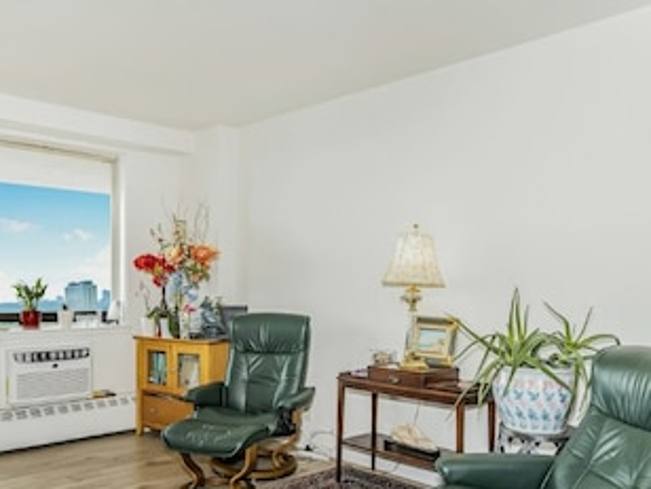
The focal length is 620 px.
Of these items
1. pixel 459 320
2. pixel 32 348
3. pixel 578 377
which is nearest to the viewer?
pixel 578 377

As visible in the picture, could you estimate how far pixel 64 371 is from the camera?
4702mm

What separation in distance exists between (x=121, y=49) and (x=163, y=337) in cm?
225

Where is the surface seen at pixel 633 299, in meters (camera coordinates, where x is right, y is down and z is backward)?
(1.50, 0.28, -3.28)

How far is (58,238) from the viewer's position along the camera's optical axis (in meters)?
5.16

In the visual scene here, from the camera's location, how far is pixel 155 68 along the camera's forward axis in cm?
395

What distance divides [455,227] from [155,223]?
2800mm

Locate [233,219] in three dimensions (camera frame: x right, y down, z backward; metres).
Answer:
(-0.82, -0.21, -5.39)

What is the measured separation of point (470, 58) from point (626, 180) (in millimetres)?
1208

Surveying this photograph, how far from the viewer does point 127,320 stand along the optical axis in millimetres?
5312

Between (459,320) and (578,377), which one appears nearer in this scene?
(578,377)

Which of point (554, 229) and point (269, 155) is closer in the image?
point (554, 229)

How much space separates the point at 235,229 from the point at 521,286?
2.57 m

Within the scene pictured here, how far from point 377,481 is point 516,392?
1.31 m

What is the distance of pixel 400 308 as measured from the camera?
4.22 metres

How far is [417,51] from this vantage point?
3.85m

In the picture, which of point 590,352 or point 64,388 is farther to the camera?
point 64,388

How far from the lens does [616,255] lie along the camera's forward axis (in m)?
3.36

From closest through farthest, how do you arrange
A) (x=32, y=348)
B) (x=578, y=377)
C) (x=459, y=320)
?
1. (x=578, y=377)
2. (x=459, y=320)
3. (x=32, y=348)

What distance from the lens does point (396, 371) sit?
365 cm

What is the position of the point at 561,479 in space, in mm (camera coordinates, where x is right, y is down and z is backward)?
(911, 930, -2531)

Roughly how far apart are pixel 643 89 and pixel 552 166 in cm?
54

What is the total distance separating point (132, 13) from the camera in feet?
10.3
